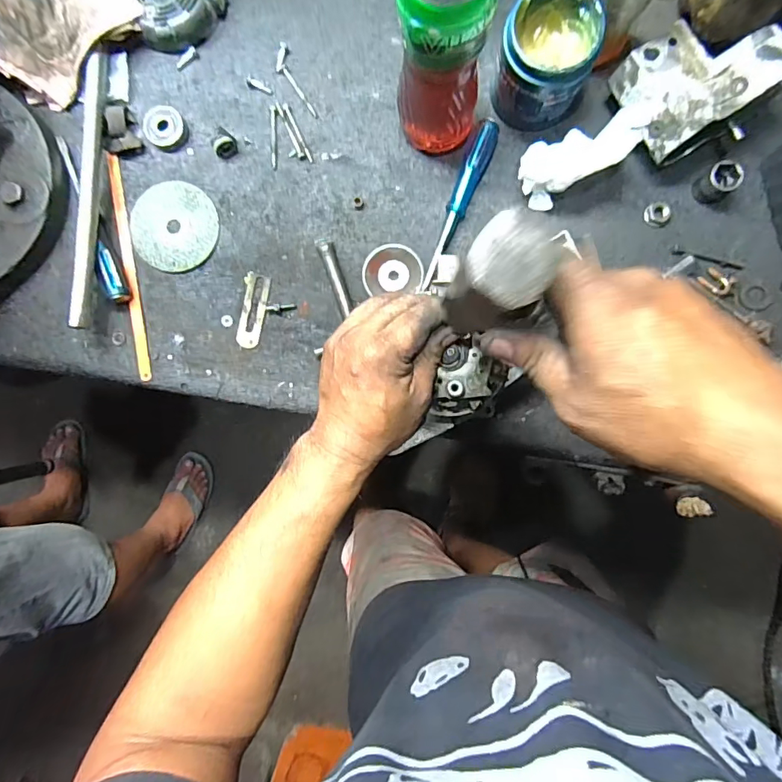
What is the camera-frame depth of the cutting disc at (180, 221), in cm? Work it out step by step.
Edge pixels: (175, 180), (175, 274)
True size across the view ≈ 10.8 cm
Apparent size = 274 − 180 = 94 px
Focal length ≈ 480 px
Distance from the camera = focal length × true size ÷ apparent size = 480 × 10.8 ÷ 94 = 55.1 cm
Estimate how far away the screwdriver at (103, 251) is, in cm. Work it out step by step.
Edge pixels: (57, 136), (120, 305)
True size across the view ≈ 19.9 cm
Apparent size = √((120 − 57)² + (305 − 136)²) = 180 px
Distance from the camera = focal length × true size ÷ apparent size = 480 × 19.9 ÷ 180 = 53.1 cm
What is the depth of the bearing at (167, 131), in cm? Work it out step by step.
Edge pixels: (141, 129), (188, 129)
True size across the view ≈ 5.3 cm
Apparent size = 188 − 141 = 47 px
Distance from the camera = focal length × true size ÷ apparent size = 480 × 5.3 ÷ 47 = 54.1 cm
